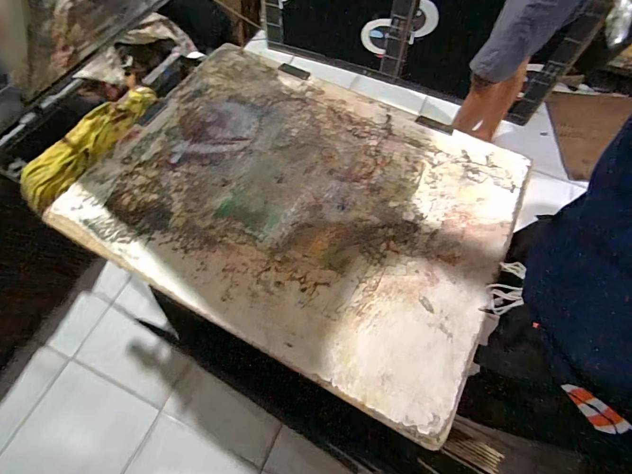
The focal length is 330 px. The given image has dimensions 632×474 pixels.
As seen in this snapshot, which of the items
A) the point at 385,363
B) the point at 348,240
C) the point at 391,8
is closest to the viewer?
the point at 385,363

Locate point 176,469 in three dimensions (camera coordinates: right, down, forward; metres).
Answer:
(-0.452, 0.750, 1.072)

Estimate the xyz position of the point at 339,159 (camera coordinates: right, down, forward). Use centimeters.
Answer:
(5.1, -16.3, 70.2)

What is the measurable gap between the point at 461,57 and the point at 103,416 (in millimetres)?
2240

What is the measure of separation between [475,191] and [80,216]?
0.777 metres

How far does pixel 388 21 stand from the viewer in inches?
63.69

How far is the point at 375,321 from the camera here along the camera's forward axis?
21.75 inches

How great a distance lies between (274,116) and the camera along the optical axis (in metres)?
0.754

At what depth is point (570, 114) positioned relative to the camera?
173.5 centimetres

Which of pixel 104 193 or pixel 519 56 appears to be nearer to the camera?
pixel 104 193

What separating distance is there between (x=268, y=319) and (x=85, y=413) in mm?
1167

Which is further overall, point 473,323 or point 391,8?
point 391,8

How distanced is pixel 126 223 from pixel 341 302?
430 mm

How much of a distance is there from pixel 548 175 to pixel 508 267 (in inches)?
57.56

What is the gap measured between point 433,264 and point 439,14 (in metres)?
1.475

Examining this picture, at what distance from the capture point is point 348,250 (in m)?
0.610

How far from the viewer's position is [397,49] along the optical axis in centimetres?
171.7

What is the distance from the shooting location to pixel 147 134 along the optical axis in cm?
72.3

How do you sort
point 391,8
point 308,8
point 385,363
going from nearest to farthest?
point 385,363 → point 391,8 → point 308,8

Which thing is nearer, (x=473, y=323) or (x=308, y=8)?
(x=473, y=323)

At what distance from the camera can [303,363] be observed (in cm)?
52.0

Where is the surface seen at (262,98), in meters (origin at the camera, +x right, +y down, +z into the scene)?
(-0.126, -0.325, 0.781)

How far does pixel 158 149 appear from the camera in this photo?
0.707 meters
